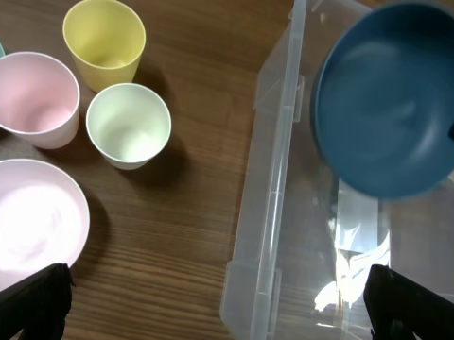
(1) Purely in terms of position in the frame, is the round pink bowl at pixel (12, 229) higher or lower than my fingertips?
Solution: Higher
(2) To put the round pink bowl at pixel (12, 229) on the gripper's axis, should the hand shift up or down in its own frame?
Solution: Down
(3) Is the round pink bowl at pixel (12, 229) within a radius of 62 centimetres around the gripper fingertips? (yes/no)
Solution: Yes
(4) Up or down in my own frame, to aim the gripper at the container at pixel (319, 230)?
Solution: Down
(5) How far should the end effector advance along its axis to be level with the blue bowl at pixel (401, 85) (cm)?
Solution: ~26.9 centimetres
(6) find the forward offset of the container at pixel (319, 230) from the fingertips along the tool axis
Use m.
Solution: ~0.261 metres
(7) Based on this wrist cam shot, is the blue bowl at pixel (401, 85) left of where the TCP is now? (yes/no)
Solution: No
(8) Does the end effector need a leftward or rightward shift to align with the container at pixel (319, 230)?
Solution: Right
